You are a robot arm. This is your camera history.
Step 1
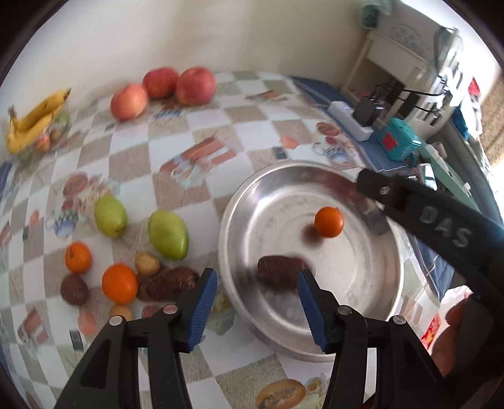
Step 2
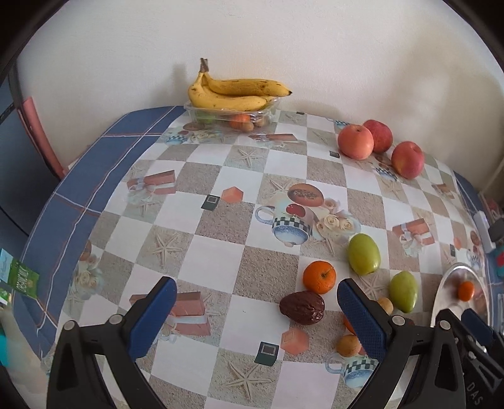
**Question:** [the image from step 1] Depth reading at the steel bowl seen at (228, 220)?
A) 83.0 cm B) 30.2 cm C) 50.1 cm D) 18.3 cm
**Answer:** D

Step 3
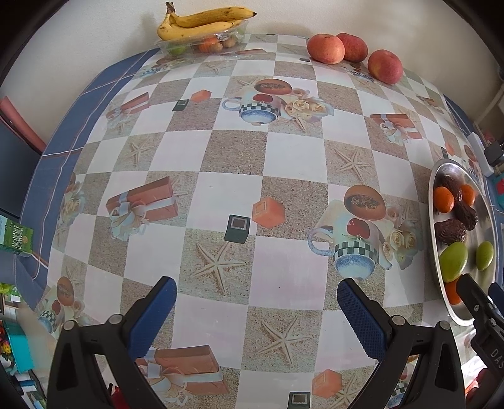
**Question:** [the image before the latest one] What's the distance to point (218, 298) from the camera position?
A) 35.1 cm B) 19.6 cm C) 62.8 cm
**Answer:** B

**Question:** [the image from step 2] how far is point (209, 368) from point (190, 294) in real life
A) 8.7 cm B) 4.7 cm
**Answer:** A

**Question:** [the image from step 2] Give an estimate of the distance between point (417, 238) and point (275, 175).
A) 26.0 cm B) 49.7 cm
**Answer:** A

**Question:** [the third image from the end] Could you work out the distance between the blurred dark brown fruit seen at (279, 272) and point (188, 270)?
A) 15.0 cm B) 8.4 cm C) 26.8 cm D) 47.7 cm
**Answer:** B

